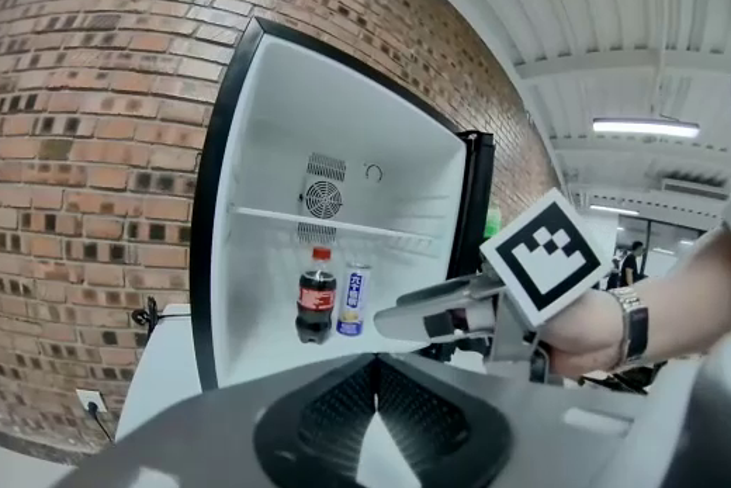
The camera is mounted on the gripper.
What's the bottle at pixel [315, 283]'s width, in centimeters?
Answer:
Approximately 5.4 cm.
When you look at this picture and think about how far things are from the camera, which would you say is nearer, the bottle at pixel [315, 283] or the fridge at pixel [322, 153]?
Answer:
The bottle.
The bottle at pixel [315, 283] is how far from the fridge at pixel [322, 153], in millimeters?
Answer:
Approximately 281 mm.
